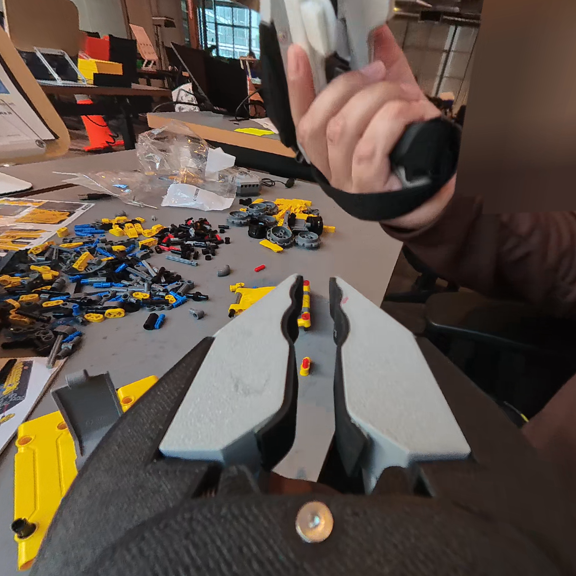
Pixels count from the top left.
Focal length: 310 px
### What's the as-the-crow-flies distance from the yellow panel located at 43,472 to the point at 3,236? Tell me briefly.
About 38.4 cm.

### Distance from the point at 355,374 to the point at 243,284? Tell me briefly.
Roughly 28.3 cm.

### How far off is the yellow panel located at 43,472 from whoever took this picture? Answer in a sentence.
I'd estimate 15.4 cm.

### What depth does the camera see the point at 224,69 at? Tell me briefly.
112.0 cm, roughly.

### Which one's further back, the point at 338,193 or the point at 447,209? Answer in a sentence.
The point at 447,209 is further away.

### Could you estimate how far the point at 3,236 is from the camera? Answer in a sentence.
I'd say 42.4 cm.

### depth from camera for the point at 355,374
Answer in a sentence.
Its depth is about 7.9 cm.

